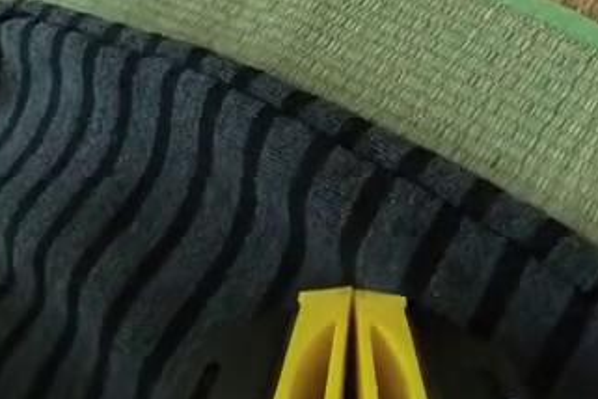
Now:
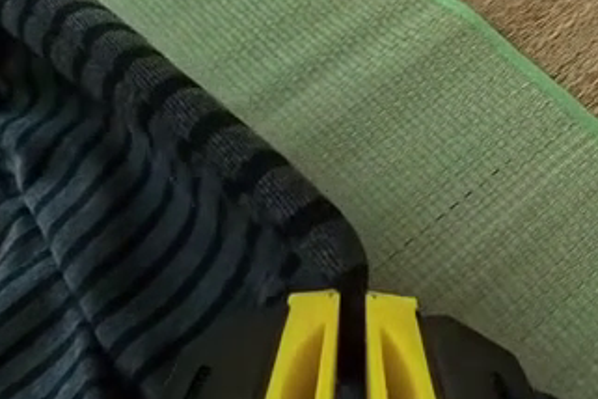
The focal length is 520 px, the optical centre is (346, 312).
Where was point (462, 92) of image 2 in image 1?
[374, 73]
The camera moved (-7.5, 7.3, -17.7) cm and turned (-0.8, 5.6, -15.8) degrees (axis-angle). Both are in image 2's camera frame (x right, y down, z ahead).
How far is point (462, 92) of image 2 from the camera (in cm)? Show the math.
Match in image 1: (374, 73)
Lens distortion: too large to triangulate
Depth by eye ≈ 40.3 cm
